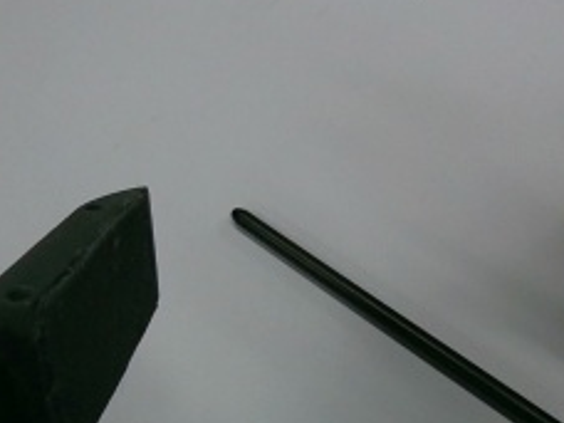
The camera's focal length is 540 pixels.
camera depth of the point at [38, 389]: 2.7in.
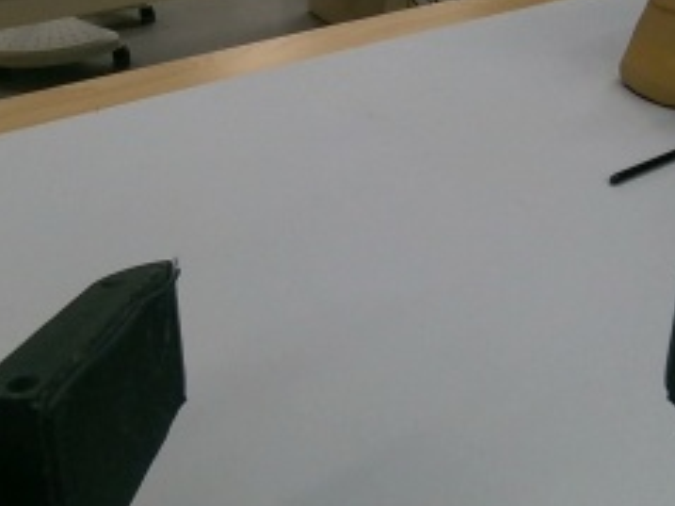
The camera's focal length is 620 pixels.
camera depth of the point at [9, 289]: 11.3in.
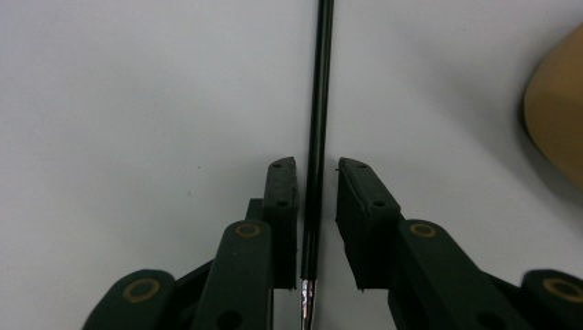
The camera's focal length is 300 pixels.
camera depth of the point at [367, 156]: 4.4in.
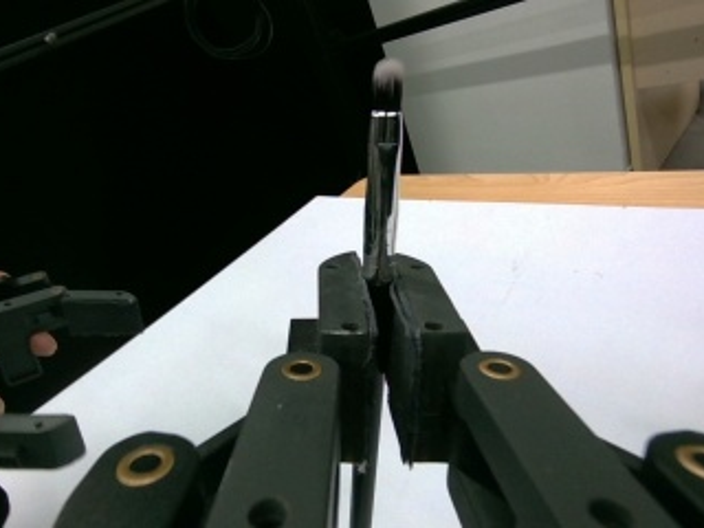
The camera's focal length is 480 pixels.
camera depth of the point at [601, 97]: 54.1in.
